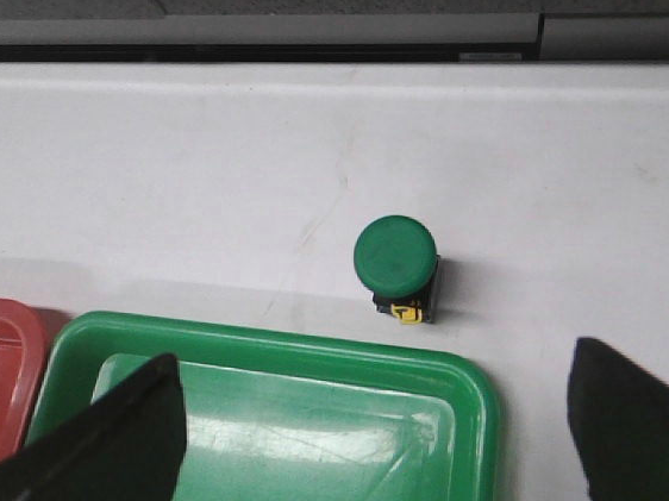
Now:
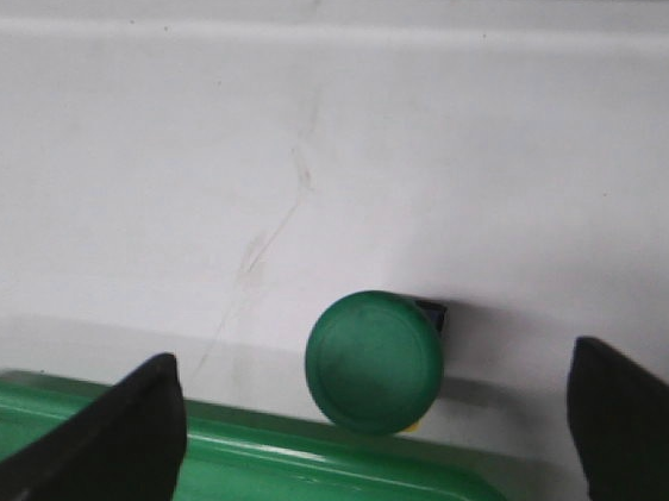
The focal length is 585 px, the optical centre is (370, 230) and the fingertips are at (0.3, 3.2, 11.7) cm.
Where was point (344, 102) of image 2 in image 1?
[372, 134]
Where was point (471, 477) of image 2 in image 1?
[459, 357]
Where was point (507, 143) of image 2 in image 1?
[481, 157]
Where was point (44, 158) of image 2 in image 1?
[160, 174]
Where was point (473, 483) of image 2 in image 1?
[460, 359]
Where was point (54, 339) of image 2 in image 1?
[163, 294]
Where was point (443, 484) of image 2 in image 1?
[439, 359]
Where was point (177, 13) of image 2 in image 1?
[259, 79]
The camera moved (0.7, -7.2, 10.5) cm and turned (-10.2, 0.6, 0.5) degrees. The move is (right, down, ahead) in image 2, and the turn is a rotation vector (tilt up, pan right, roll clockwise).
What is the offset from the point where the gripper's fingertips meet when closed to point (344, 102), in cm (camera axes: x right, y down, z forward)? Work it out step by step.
In image 1: (372, 134)
Lens distortion: small
Corrected for the turn = (372, 134) rotated by (10.2, -0.6, -0.5) degrees = (364, 23)
Parallax in y = 23 - 102 = -79 px
Pixels from centre = 23 - 230 = -207 px
Depth = (focal length · move down - pixels from centre · move ahead) / parallax = (585 · (-7.2) - (-207) · 10.5) / (-79) = (-4212 - (-2173.5)) / (-79) = -2038.5 / (-79) = 25.8 cm
Right of the camera = (x - centre x) · depth / focal length = (344 - 370) · 25.8 / 585 = -1.1 cm
Down from the camera = (y - centre y) · depth / focal length = (102 - 230) · 25.8 / 585 = -5.6 cm
From the fingertips = (right, down, depth) - fingertips = (-1.1, -5.6, 25.8) - (0.3, 3.2, 11.7) = (-1.4, -8.8, 14.1) cm
If I closed now, would that point be between the fingertips? no
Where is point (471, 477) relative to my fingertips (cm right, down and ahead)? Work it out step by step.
In image 1: (459, 357)
Lens distortion: small
Corrected for the turn = (459, 357) rotated by (10.2, -0.6, -0.5) degrees = (451, 250)
Parallax in y = 250 - 477 = -227 px
Pixels from centre = 250 - 230 = 20 px
Depth = (focal length · move down - pixels from centre · move ahead) / parallax = (585 · (-7.2) - 20 · 10.5) / (-227) = (-4212 - 210) / (-227) = -4422 / (-227) = 19.5 cm
Right of the camera = (x - centre x) · depth / focal length = (471 - 370) · 19.5 / 585 = 3.4 cm
Down from the camera = (y - centre y) · depth / focal length = (477 - 230) · 19.5 / 585 = 8.2 cm
From the fingertips = (right, down, depth) - fingertips = (3.4, 8.2, 19.5) - (0.3, 3.2, 11.7) = (3.1, 5.0, 7.8) cm
If I closed now, would that point be between the fingertips? no
